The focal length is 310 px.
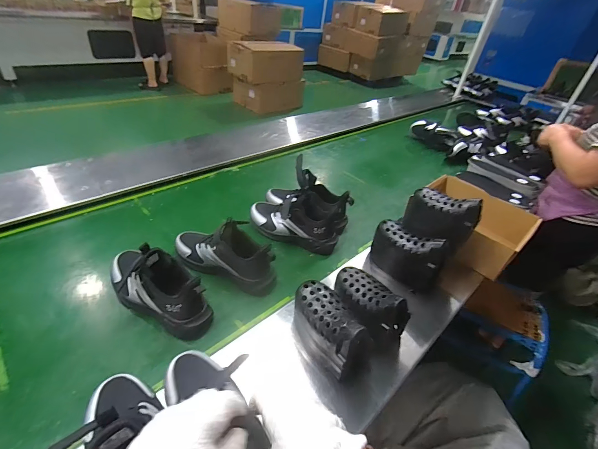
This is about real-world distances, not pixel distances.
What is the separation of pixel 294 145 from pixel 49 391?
3.349 feet

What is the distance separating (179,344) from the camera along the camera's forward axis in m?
0.543

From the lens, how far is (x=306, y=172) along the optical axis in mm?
816

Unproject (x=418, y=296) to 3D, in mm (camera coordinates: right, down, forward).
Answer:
(256, 155, 654)

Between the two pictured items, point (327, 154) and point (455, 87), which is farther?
point (455, 87)

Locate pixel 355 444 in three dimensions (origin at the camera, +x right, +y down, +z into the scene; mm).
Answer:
(55, 214, 298)

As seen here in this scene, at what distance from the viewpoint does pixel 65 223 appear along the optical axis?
28.69 inches

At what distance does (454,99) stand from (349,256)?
1.990m

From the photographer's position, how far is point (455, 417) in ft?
2.838

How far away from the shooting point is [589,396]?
1.259 m

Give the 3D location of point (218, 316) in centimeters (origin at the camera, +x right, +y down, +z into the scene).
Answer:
(-15.7, 18.0, 59.9)

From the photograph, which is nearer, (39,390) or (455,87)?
(39,390)

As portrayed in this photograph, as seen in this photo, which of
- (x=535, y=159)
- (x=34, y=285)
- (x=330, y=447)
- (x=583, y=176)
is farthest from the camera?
(x=535, y=159)

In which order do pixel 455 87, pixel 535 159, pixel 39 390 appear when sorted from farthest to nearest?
pixel 455 87
pixel 535 159
pixel 39 390

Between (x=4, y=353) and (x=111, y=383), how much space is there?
0.244m

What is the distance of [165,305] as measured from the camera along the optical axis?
52.6cm

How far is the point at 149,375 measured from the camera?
486mm

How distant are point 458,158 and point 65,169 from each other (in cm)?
140.8

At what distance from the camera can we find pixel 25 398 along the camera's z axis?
0.450m

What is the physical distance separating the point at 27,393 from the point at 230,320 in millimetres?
311

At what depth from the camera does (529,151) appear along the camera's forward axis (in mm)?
1162

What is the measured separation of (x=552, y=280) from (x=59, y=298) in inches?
71.13

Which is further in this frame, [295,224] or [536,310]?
[536,310]
